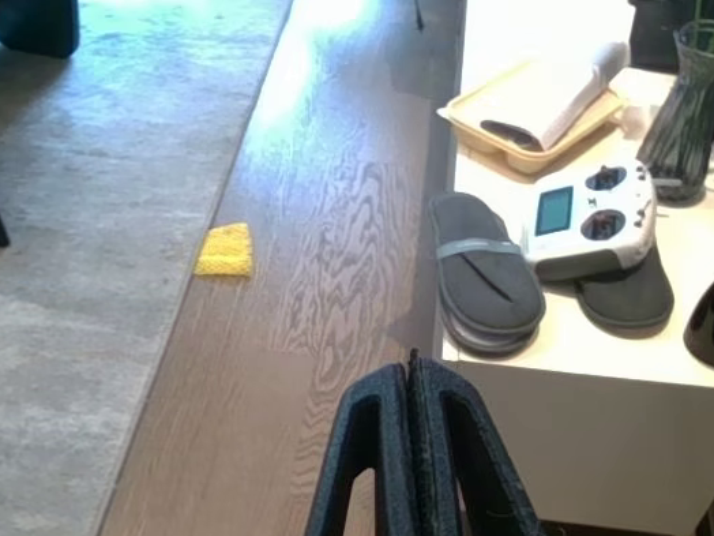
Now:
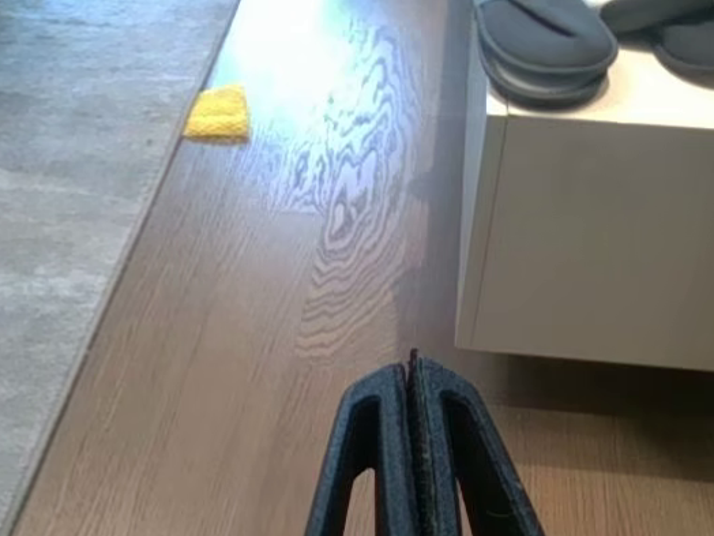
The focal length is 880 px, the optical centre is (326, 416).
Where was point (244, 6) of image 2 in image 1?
[248, 141]
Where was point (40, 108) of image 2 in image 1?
[69, 243]
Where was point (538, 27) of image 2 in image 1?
[485, 288]
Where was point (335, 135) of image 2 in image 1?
[327, 276]
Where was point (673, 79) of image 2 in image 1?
[590, 325]
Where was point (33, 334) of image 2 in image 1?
[69, 469]
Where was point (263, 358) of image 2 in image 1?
[262, 494]
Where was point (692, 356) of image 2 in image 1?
[610, 519]
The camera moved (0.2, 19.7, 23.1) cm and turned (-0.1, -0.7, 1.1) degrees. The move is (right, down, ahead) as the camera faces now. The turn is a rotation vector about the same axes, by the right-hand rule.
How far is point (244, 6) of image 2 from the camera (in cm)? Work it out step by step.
In image 1: (248, 141)
Lens distortion: small
Corrected for the turn = (248, 141) rotated by (0.1, 0.7, -1.1) degrees = (254, 141)
Parallax in y = 141 - 6 = 135 px
Pixels from centre = 141 - 416 = -275 px
Depth = (focal length * move down - pixels from centre * move ahead) / parallax = (880 * 19.7 - (-275) * 23.1) / 135 = (17336 - (-6352.5)) / 135 = 23688.5 / 135 = 175.5 cm
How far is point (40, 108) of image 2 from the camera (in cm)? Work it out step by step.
In image 1: (69, 243)
Lens distortion: small
Corrected for the turn = (69, 243) rotated by (0.1, 0.7, -1.1) degrees = (77, 247)
Parallax in y = 247 - 108 = 139 px
Pixels from centre = 247 - 416 = -169 px
Depth = (focal length * move down - pixels from centre * move ahead) / parallax = (880 * 19.7 - (-169) * 23.1) / 139 = (17336 - (-3903.9)) / 139 = 21239.9 / 139 = 152.8 cm
